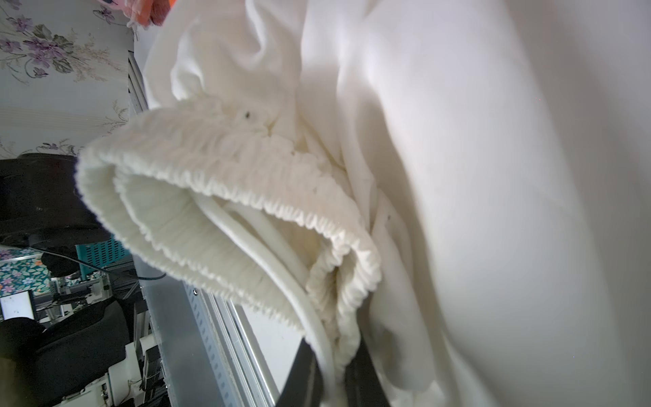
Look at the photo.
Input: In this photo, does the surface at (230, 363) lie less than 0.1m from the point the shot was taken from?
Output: no
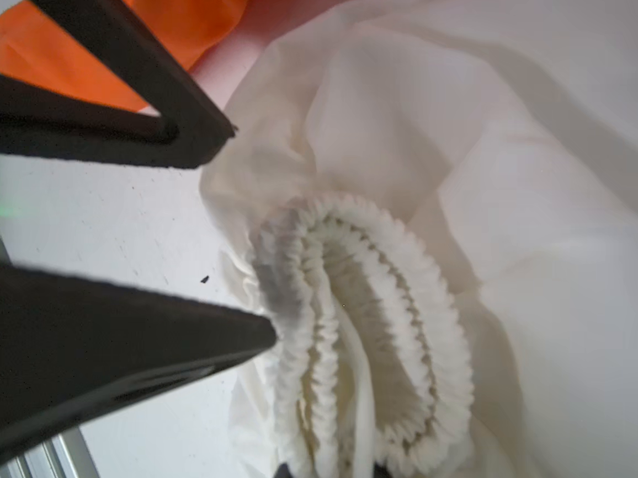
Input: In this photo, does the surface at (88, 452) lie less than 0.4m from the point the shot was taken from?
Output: yes
